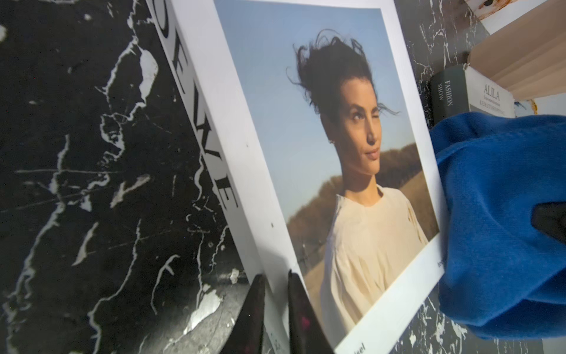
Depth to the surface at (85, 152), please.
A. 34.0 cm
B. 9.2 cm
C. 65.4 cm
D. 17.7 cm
B. 9.2 cm
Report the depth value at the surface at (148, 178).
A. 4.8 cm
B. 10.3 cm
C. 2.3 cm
B. 10.3 cm
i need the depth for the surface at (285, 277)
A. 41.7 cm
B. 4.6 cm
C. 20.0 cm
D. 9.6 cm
D. 9.6 cm
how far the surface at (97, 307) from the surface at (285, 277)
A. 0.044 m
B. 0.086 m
B. 0.086 m
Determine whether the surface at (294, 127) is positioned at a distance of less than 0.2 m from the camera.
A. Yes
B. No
A. Yes
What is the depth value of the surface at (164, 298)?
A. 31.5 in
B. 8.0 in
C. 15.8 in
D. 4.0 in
D. 4.0 in
